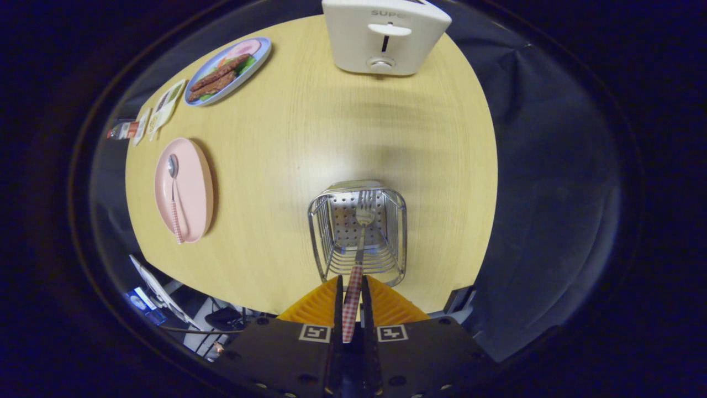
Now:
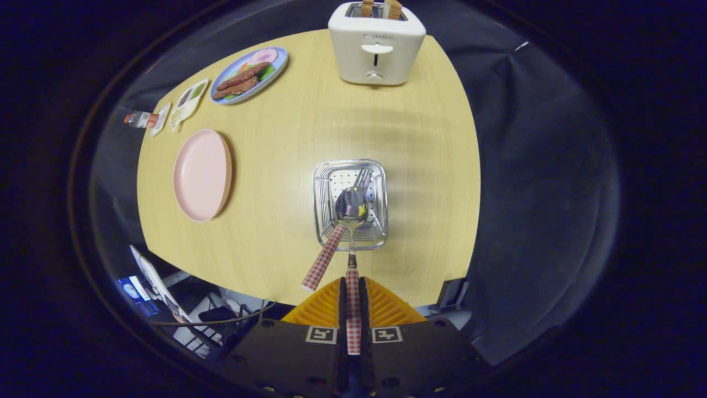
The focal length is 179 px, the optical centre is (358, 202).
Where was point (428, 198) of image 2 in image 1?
[442, 210]
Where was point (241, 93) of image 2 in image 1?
[216, 91]
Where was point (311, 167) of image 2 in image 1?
[305, 173]
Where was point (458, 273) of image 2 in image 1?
[466, 282]
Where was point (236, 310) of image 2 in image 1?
[240, 310]
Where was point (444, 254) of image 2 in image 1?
[455, 265]
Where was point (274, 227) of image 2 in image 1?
[268, 246]
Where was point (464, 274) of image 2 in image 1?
[472, 282]
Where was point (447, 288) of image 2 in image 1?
[454, 297]
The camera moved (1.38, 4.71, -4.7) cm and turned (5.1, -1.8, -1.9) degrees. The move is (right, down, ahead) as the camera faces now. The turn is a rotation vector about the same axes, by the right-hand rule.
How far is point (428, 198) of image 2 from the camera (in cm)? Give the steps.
In image 1: (442, 210)
Lens distortion: too large to triangulate
Depth ≈ 29.1 cm
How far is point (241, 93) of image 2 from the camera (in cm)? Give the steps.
In image 1: (216, 91)
Lens distortion: too large to triangulate
Depth ≈ 23.3 cm
